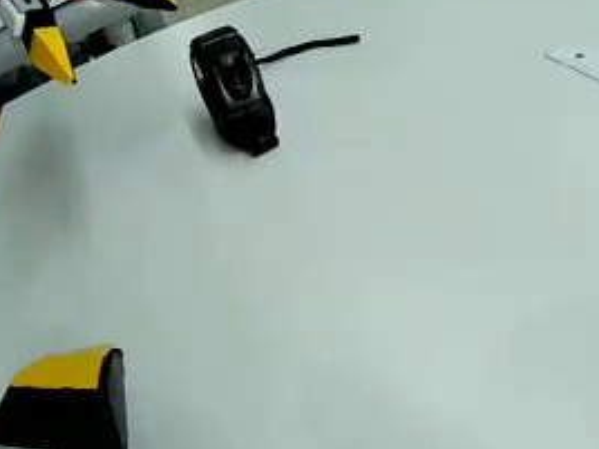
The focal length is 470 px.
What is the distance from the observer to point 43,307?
302mm

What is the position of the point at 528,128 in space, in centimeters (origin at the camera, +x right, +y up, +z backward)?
(17.8, 7.1, -33.1)

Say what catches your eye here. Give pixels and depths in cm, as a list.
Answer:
- tape measure [233, 92]: 34.8 cm

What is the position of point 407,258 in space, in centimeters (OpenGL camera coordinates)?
(6.3, -2.1, -27.5)

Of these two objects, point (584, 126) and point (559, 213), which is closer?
point (559, 213)

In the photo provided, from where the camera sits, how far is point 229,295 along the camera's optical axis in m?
0.283

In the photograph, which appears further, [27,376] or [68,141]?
[68,141]

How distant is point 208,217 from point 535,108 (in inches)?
10.78

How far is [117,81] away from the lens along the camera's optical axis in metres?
0.546

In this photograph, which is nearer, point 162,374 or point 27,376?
point 27,376

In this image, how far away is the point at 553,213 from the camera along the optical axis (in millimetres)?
269

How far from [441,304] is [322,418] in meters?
0.089

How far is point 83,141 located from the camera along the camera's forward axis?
0.455 meters

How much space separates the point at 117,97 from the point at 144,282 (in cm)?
29.9

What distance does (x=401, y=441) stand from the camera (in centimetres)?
20.1

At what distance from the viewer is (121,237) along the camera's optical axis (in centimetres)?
33.8

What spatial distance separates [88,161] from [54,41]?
0.514 ft

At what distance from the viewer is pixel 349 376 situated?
0.757 feet
